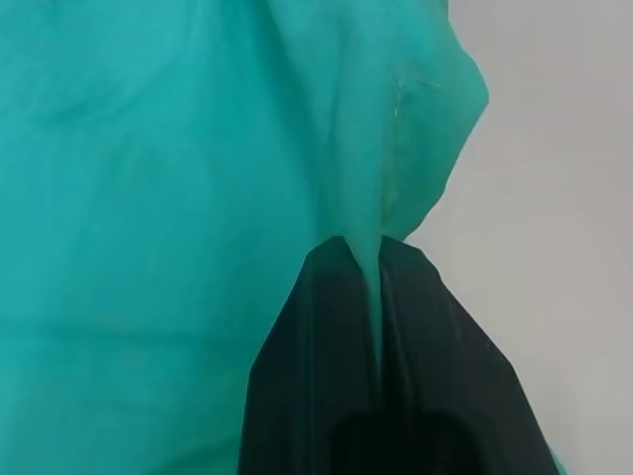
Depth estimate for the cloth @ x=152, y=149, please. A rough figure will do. Roughly 5 in.
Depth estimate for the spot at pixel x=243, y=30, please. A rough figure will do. Roughly 6 in.
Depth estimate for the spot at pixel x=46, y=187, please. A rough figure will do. Roughly 5 in.
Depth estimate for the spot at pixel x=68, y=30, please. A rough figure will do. Roughly 6 in.
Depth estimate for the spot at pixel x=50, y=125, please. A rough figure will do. Roughly 5 in.
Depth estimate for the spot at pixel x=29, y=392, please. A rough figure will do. Roughly 4 in.
